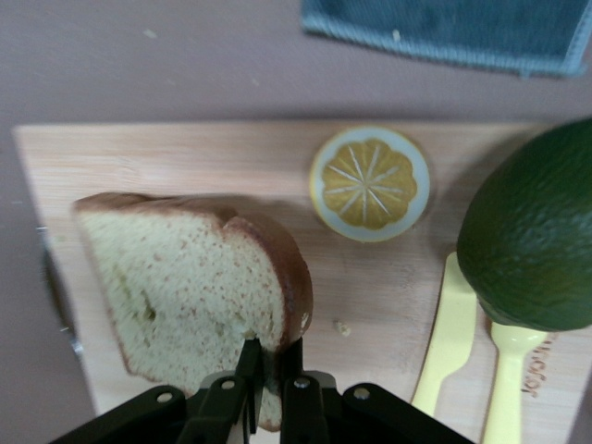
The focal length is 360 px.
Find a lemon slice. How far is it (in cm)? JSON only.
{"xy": [370, 183], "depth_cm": 17.7}
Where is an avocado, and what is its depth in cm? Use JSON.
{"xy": [532, 231], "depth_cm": 11.9}
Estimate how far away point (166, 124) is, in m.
0.191
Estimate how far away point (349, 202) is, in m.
0.183
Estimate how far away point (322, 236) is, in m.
0.195
